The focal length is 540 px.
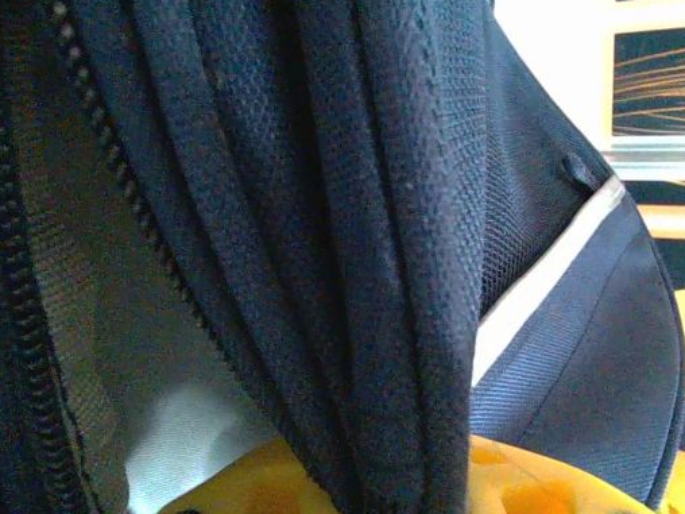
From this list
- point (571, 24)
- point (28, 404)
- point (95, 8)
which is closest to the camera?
point (95, 8)

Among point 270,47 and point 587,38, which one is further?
point 587,38

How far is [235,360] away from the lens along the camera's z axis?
6.3 centimetres

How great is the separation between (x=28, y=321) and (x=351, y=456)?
46mm

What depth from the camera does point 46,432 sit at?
77 mm

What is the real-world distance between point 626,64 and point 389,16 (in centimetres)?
58.1

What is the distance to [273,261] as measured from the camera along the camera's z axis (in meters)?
0.061

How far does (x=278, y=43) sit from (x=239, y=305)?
1.12 inches

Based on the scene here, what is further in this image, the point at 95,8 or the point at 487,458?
the point at 487,458

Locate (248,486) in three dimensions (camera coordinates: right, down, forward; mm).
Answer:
(-12, 31, 72)

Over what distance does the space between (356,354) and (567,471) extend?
37mm

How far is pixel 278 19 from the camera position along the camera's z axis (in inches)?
2.18

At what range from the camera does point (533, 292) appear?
153 mm

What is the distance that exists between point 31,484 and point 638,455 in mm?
149

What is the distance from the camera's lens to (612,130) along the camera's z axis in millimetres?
651

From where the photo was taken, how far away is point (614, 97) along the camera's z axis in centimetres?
58.8

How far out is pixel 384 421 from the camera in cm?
6.1

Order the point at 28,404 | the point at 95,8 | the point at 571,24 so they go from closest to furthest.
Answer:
the point at 95,8 < the point at 28,404 < the point at 571,24

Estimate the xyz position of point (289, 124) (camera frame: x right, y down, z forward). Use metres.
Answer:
(-0.006, -0.014, 0.057)

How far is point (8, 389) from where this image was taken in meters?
0.074

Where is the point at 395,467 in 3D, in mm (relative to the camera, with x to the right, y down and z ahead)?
(6, 24, 62)

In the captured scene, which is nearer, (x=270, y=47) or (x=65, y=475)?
(x=270, y=47)

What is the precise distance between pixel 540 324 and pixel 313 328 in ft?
0.362
